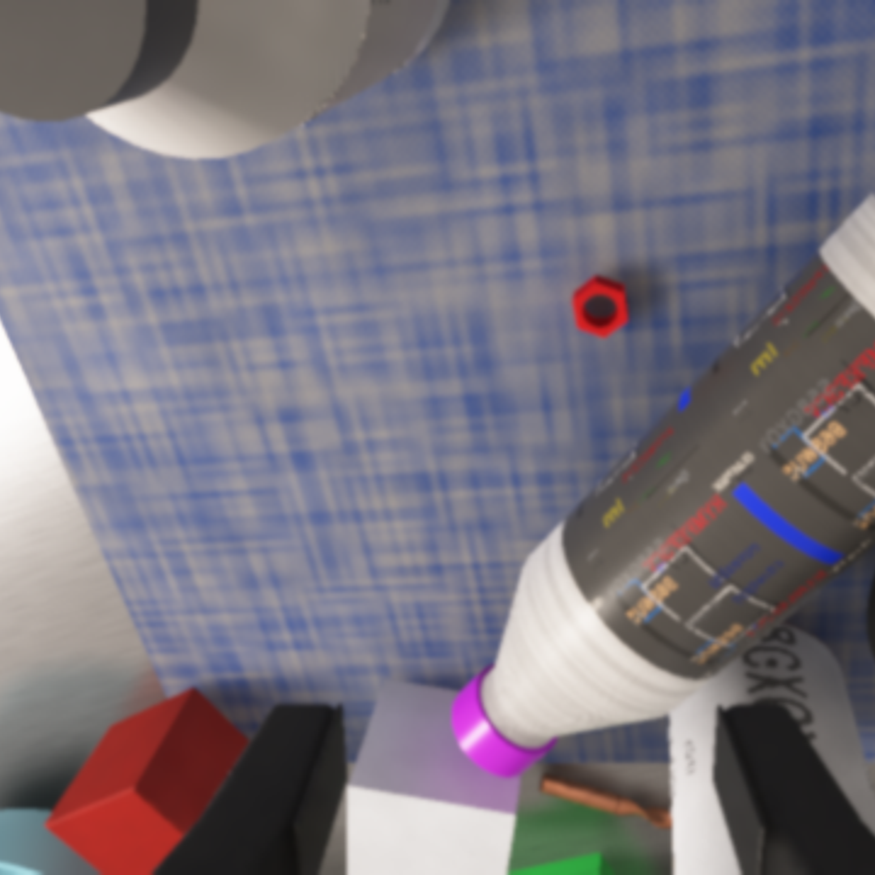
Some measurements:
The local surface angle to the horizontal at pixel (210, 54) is 59 deg.
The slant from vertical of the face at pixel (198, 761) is 0 deg.
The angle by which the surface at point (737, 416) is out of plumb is 35 deg.
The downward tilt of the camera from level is 58 deg.
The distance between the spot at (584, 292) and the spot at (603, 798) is 18.8 centimeters.
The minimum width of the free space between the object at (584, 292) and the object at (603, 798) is 17.0 centimeters.
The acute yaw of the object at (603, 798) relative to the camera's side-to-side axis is 14 deg.
